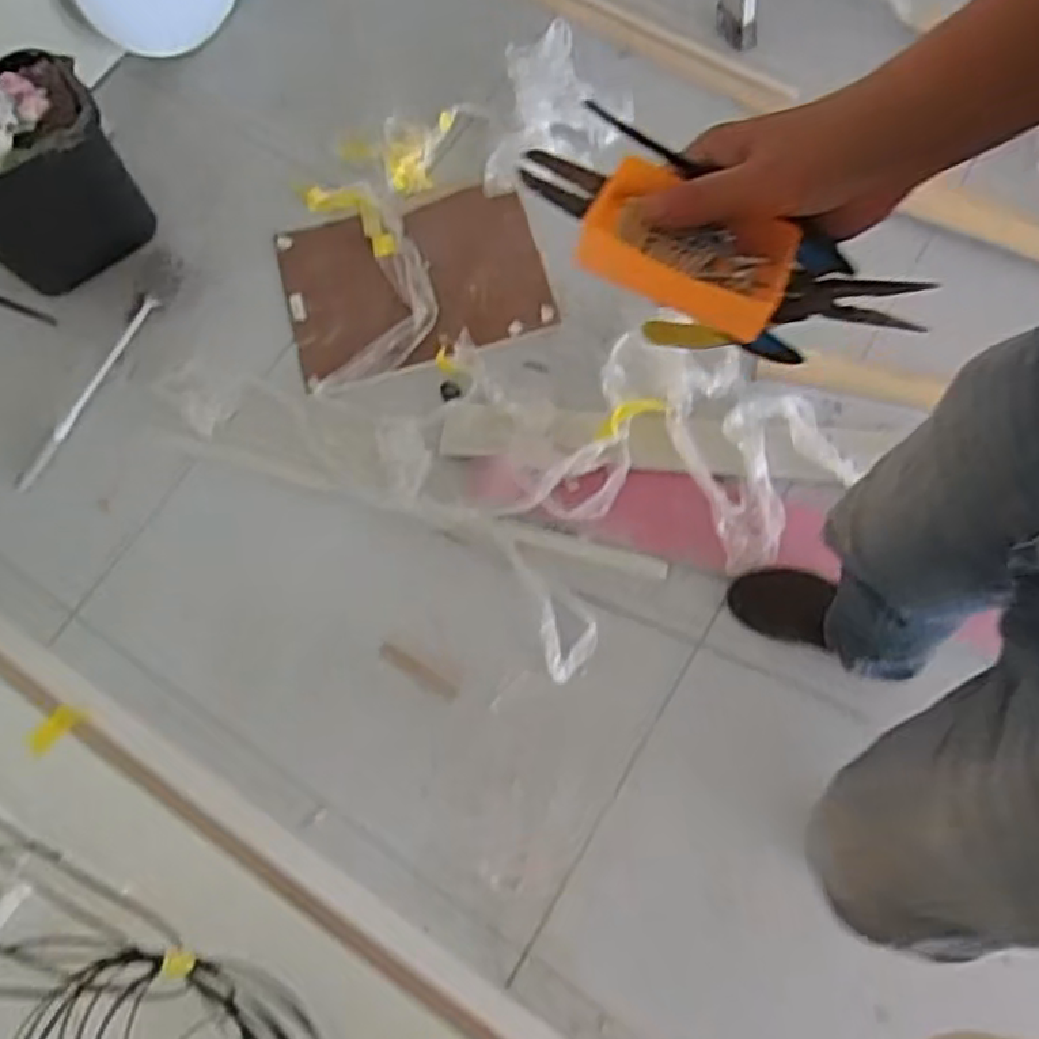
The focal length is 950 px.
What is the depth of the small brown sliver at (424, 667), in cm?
134.0
